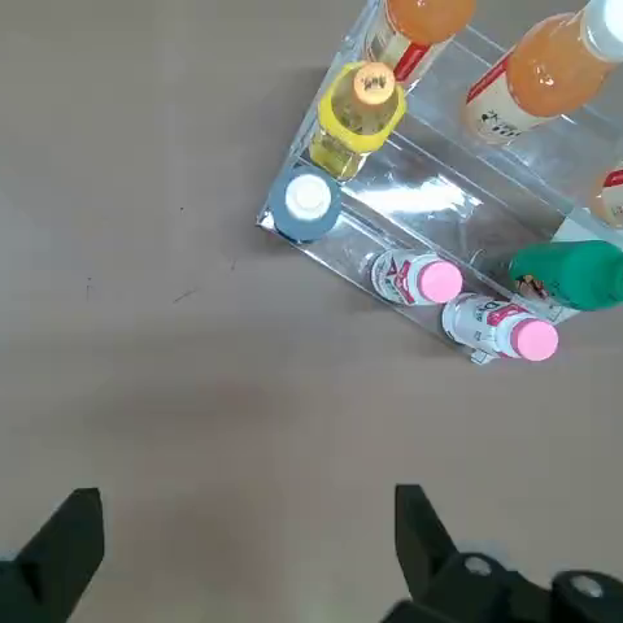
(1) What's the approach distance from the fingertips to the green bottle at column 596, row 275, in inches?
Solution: 11.0 in
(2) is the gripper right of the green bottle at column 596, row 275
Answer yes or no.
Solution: No
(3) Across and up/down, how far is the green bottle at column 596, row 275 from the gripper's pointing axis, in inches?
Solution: Right by 10.9 in, up by 2.2 in
